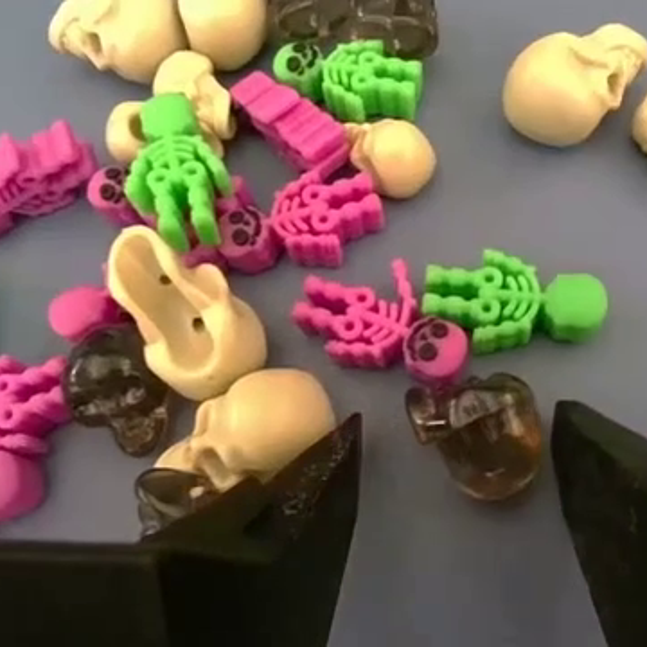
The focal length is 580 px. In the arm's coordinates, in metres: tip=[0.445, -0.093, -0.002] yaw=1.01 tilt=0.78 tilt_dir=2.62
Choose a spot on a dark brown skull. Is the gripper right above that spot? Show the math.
Dark brown skull: at (475, 434)
Spot straight below the gripper: (445, 431)
Offset right in the image ≈ 0.004 m
Offset up in the image ≈ -0.003 m
Image right, in the arm's axes = (cos(yaw), sin(yaw)) = (cos(1.01), sin(1.01)) = (0.532, 0.847)
Image up, in the arm's axes = (-sin(yaw), cos(yaw)) = (-0.847, 0.532)
Move = offset right * image right + offset up * image up = 0.004 * (0.532, 0.847) + (-0.003) * (-0.847, 0.532) = (0.005, 0.002) m
Goal = tip + move = (0.445, -0.093) + (0.005, 0.002) = (0.450, -0.091) m
Distance to move = sqrt(0.005^2 + 0.002^2) = 0.005 m
Lined up (within 0.02 m)? 0.005 < 0.02, so yes
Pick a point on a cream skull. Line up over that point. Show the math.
Cream skull: at (252, 428)
Spot straight below the gripper: (445, 431)
Offset right in the image ≈ -0.032 m
Offset up in the image ≈ -0.004 m
Image right, in the arm's axes = (cos(yaw), sin(yaw)) = (cos(1.01), sin(1.01)) = (0.532, 0.847)
Image up, in the arm's axes = (-sin(yaw), cos(yaw)) = (-0.847, 0.532)
Move = offset right * image right + offset up * image up = -0.032 * (0.532, 0.847) + (-0.004) * (-0.847, 0.532) = (-0.014, -0.029) m
Goal = tip + move = (0.445, -0.093) + (-0.014, -0.029) = (0.431, -0.122) m
Distance to move = sqrt((-0.014)^2 + (-0.029)^2) = 0.032 m
Lined up before moving (within 0.02 m)? 0.032 >= 0.02, so no
